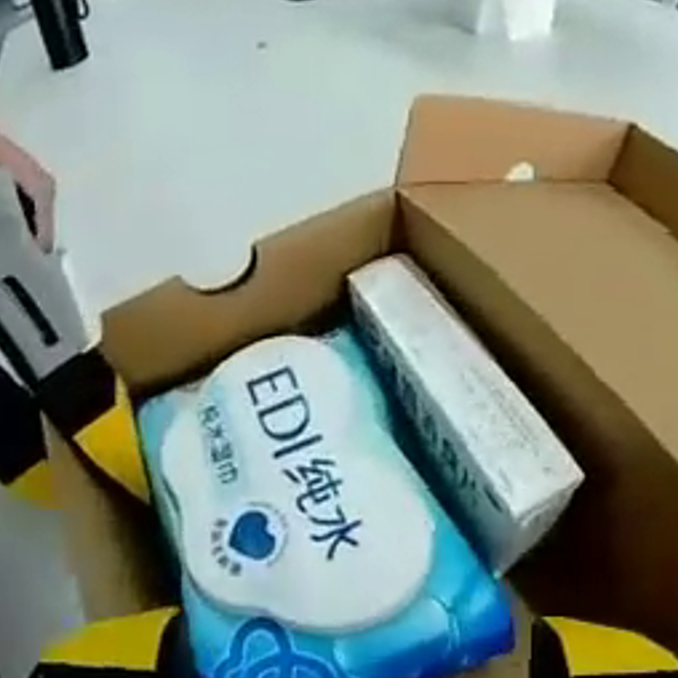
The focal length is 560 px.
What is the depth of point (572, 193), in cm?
25.1
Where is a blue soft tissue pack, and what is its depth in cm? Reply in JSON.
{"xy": [334, 588], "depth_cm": 14.9}
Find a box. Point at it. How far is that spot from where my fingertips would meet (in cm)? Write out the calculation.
Where the fingertips would meet: pixel (385, 602), depth ≈ 12.8 cm
Box: pixel (500, 468), depth ≈ 16.4 cm
Ahead = object depth - fingertip depth = 16.4 - 12.8 = 3.6 cm
Right of the fingertips ≈ 3.7 cm
Down from the fingertips ≈ -2.6 cm
Distance = √(ahead² + right² + down²) = √(3.6² + 3.7² + (-2.6)²) = 5.8 cm
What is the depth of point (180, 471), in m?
0.179
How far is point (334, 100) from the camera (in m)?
0.487
